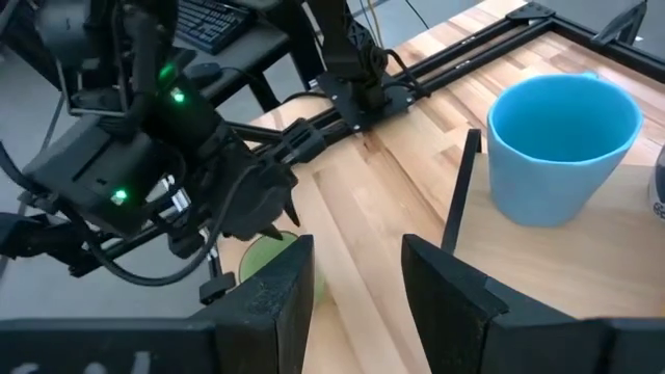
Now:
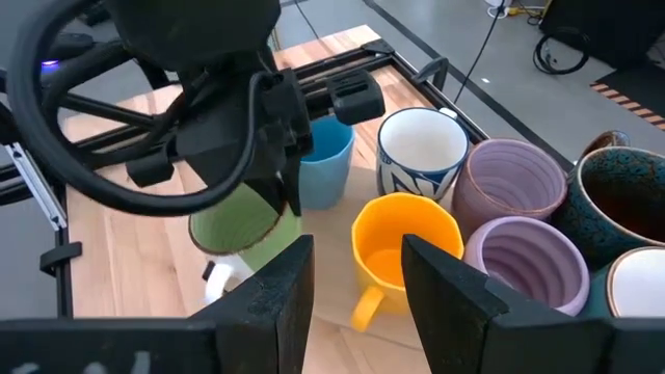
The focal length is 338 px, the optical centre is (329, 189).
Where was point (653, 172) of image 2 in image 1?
out of view
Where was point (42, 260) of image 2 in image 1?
[200, 292]
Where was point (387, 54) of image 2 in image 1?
[545, 18]
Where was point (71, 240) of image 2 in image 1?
[223, 271]
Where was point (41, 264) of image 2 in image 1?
[200, 296]
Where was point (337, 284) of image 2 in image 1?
hidden
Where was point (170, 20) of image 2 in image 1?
moved
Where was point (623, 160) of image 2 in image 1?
out of view
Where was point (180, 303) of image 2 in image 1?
[348, 345]
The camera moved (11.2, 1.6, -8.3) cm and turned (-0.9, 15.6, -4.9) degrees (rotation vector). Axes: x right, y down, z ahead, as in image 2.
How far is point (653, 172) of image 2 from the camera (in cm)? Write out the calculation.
Same point in image 1: out of view, so can't triangulate
Depth ≈ 29.9 cm
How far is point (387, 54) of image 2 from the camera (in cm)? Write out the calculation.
Same point in image 1: (545, 18)
Lens distortion: small
Without the rotation = (545, 18) rotated by (0.9, -15.6, 4.9) degrees = (445, 46)
Parallax in x = 445 - 387 = 58 px
Pixels from centre = 445 - 329 = 116 px
Depth = (focal length * move right - pixels from centre * move ahead) / parallax = (338 * 11.2 - 116 * (-8.3)) / 58 = (3785.6 - (-962.8)) / 58 = 4748.4 / 58 = 81.9 cm
